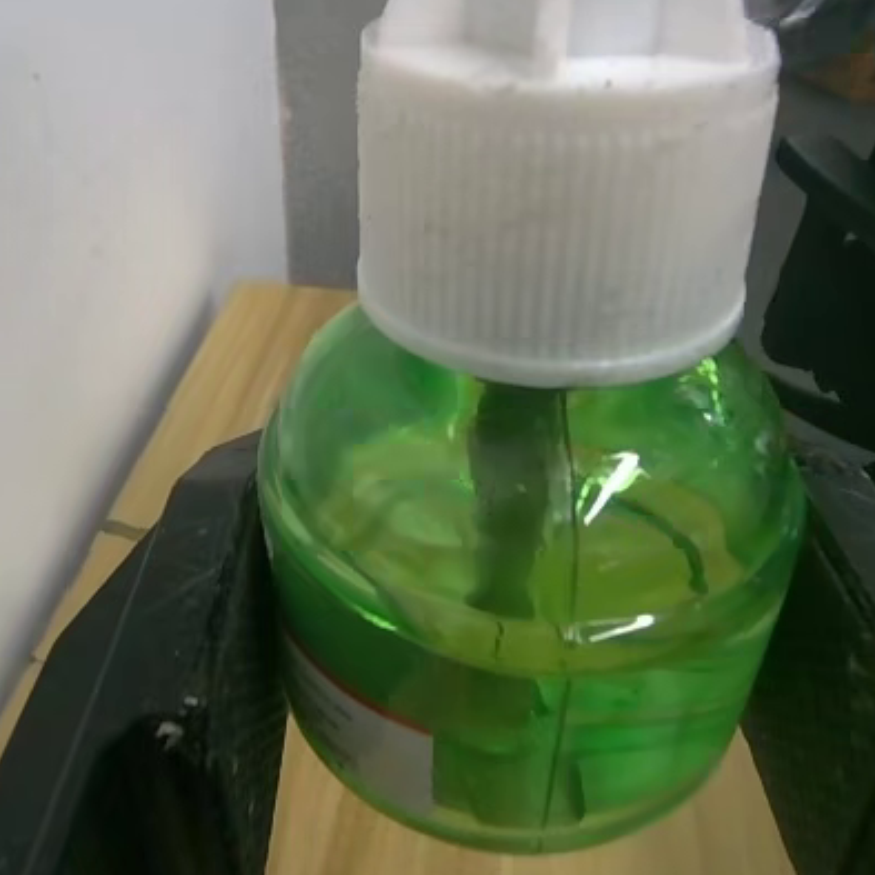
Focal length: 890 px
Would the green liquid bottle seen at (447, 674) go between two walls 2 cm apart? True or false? false
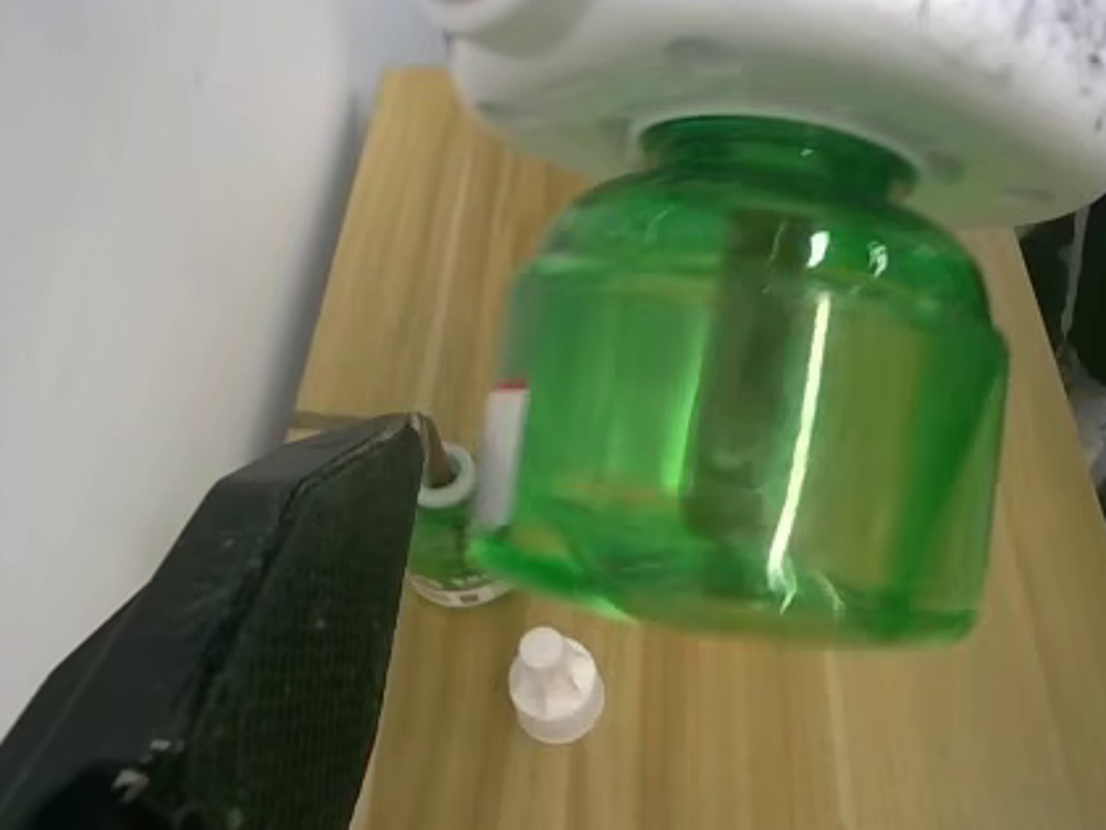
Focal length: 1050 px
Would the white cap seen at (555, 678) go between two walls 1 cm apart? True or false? false
